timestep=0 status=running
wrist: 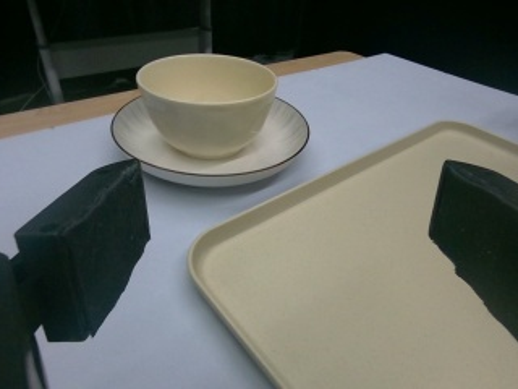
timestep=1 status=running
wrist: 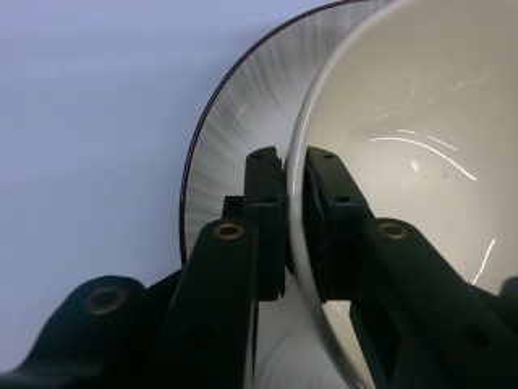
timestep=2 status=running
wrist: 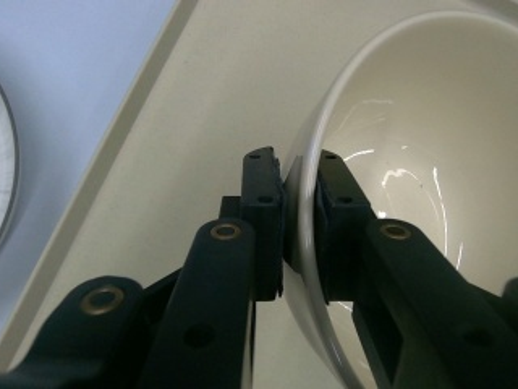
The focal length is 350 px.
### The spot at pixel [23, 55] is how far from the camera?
21.6 cm from the camera.

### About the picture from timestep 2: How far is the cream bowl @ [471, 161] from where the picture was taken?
The cream bowl @ [471, 161] sits about 16.7 cm away.

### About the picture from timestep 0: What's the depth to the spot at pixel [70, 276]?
Estimated at 6.3 cm.

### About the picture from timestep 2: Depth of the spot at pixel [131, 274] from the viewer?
20.4 cm from the camera.

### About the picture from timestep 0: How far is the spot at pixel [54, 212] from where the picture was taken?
Looks like 6.7 cm.

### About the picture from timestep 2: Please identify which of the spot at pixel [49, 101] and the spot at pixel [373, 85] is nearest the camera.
the spot at pixel [373, 85]

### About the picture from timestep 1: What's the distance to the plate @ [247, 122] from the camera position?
That's 13.6 cm.

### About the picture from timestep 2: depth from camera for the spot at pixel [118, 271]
Estimated at 20.3 cm.

